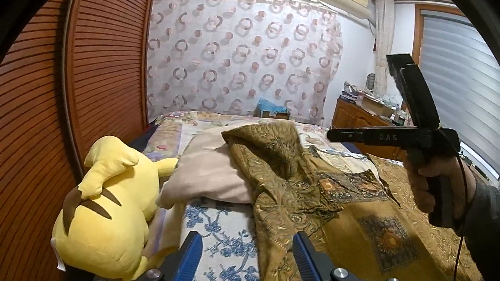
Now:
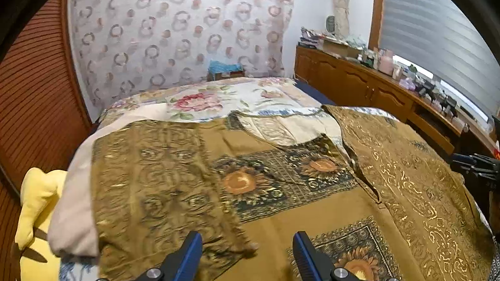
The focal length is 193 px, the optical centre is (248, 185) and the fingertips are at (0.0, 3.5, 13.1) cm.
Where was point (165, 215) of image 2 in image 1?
[289, 188]
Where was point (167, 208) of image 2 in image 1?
[286, 187]
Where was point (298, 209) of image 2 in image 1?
[358, 204]
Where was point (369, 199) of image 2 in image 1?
[395, 206]
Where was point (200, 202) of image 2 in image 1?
[304, 185]
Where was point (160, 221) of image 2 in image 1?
[286, 192]
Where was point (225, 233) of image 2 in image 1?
[324, 204]
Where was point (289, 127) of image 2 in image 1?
[347, 163]
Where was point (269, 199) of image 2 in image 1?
[343, 196]
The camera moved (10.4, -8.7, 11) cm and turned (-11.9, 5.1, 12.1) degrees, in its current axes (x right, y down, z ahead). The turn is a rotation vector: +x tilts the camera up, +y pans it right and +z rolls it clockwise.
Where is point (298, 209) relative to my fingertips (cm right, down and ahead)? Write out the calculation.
Match in image 1: (358, 204)
Lens distortion: noticeable, but triangulation still works here
Corrected for the turn = (358, 204) rotated by (11.9, -5.1, -12.1) degrees = (335, 143)
Parallax in y = 143 - 209 = -66 px
Pixels from centre = 143 - 185 = -42 px
Depth = (focal length · move down - pixels from centre · move ahead) / parallax = (193 · (-8.7) - (-42) · 11) / (-66) = (-1679.1 - (-462)) / (-66) = -1217.1 / (-66) = 18.4 cm
Right of the camera = (x - centre x) · depth / focal length = (298 - 248) · 18.4 / 193 = 4.8 cm
Down from the camera = (y - centre y) · depth / focal length = (209 - 185) · 18.4 / 193 = 2.3 cm
From the fingertips = (right, down, depth) - fingertips = (4.8, 2.3, 18.4) - (0.0, 3.5, 13.1) = (4.8, -1.2, 5.3) cm
Would closing now pinch that exact spot? no
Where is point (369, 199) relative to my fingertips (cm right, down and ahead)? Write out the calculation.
Match in image 1: (395, 206)
Lens distortion: too large to triangulate
Estimated depth ≈ 17.9 cm
Right of the camera ≈ 13.2 cm
Down from the camera ≈ 1.6 cm
From the fingertips = (right, down, depth) - fingertips = (13.2, 1.6, 17.9) - (0.0, 3.5, 13.1) = (13.2, -1.9, 4.8) cm
Would closing now pinch that exact spot? no
